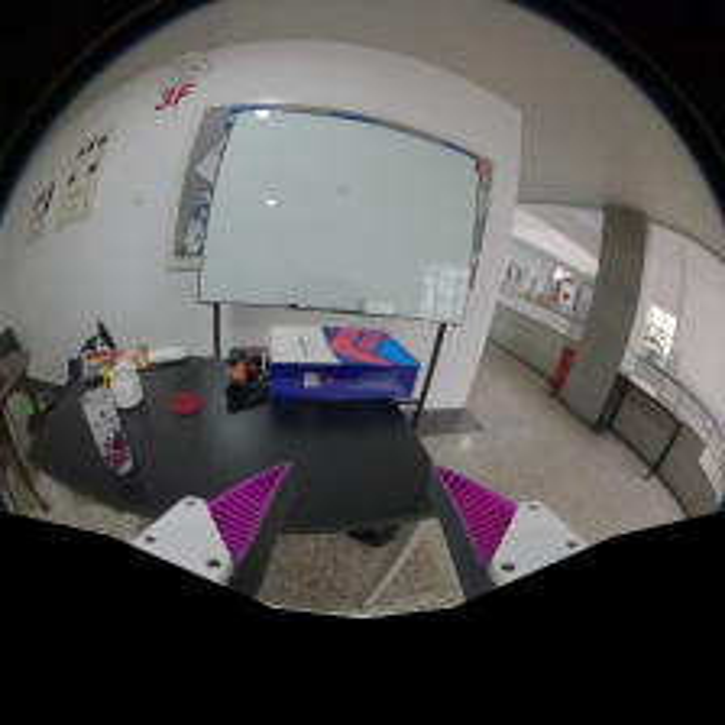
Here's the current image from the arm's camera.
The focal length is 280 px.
**What distance separates the dark tabletop at pixel column 292, row 454 from the camera? Answer in a sentence.**
In camera coordinates, the dark tabletop at pixel column 292, row 454 has a depth of 52.4 cm.

**How far is the spot at pixel column 574, row 399 from where the picture was taken? Answer in a sentence.**
The range from the camera to the spot at pixel column 574, row 399 is 272.4 cm.

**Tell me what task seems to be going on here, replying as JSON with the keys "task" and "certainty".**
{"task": "a two-fingered gripper is open and facing a table of objects, possibly about to pick one up", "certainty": "low"}

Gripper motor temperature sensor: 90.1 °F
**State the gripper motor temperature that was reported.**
90.1 °F

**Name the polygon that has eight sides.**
An octagon

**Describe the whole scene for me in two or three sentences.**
A gripper with magenta ridged pads is open in front of a black table holding a colourful box, a bottle, a white container and a red round item. Behind the table stands a large whiteboard against a white wall marked "3F" in red. To the right, a speckled floor leads into a wider hall with a grey column.

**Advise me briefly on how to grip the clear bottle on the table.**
Grip its sides gently, keeping it upright.

**If you measured straight from the dark tabletop at pixel column 292, row 454 to the spot at pixel column 283, row 318 with a ruler, what would you get? Answer in a sentence.**
In the real scene, the dark tabletop at pixel column 292, row 454 and the spot at pixel column 283, row 318 are separated by 115.0 cm, point to point.

